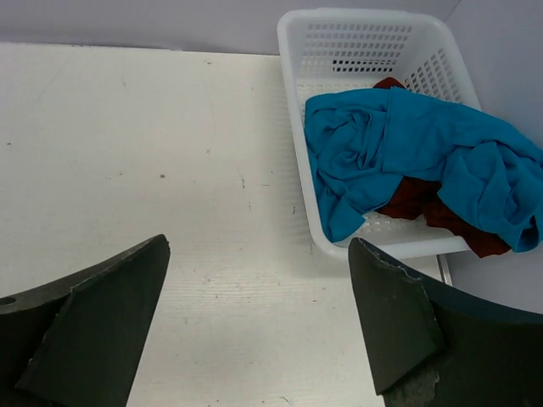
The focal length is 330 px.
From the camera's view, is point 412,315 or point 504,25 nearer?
point 412,315

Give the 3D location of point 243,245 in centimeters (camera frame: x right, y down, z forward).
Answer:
(-3.9, 5.0, 44.7)

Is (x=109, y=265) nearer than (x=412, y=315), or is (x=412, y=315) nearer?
(x=412, y=315)

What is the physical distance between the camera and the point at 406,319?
0.287 ft

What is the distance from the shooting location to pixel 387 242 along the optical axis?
466mm

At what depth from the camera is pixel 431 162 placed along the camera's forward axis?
43.2 centimetres

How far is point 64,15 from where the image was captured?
46.4 cm

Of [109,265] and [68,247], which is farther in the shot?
[68,247]

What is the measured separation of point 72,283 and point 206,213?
366 mm

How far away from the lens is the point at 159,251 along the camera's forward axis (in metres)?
0.138

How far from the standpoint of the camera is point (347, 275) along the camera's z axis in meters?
0.455

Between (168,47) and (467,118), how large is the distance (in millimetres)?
452

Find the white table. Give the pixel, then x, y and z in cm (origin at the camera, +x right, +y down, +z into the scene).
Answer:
[127, 127], at (-20.7, -11.6, 47.4)

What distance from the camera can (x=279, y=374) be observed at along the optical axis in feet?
1.330

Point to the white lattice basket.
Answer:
[293,51]

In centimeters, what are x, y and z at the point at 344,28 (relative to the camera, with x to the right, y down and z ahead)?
(10.4, -25.9, 47.4)

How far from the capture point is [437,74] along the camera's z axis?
49.7cm

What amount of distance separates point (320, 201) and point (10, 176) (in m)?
0.411

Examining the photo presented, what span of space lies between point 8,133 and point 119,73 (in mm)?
172
